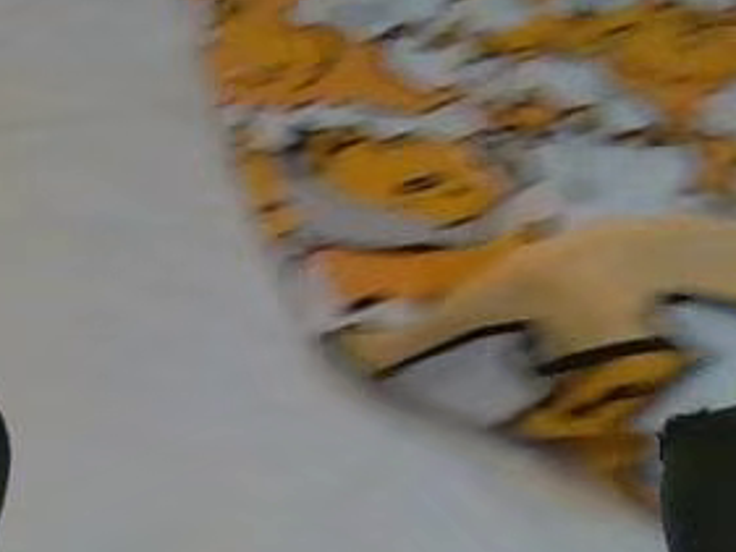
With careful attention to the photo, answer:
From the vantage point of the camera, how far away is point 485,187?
0.602m

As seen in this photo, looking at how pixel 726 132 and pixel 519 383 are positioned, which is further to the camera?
pixel 726 132

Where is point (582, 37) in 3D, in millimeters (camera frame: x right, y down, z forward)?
(156, -173, 827)

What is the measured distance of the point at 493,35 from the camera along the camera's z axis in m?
0.824

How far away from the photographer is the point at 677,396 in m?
0.389

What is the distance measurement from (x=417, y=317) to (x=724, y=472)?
343mm

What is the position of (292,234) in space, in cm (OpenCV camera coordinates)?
(-4.0, -2.1, 56.1)

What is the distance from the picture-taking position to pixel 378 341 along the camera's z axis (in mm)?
451

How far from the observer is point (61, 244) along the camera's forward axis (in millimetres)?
556

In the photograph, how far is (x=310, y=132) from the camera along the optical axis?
2.167 feet

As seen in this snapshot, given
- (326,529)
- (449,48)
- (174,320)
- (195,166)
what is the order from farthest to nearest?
(449,48) > (195,166) > (174,320) > (326,529)

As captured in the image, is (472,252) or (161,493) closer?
(161,493)

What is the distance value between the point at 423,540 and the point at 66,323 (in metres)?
0.207

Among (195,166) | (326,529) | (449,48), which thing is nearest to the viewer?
(326,529)

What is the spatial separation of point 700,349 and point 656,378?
0.064 feet

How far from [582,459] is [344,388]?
0.105m

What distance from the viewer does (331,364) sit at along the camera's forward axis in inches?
18.75

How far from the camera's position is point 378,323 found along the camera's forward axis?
475mm

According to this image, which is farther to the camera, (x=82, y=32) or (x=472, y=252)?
(x=82, y=32)

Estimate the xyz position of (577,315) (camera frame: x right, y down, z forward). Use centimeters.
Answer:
(7.7, 1.6, 40.8)

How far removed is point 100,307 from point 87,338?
1.01 inches

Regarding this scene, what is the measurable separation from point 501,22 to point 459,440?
489mm

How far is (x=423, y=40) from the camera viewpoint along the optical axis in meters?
0.809
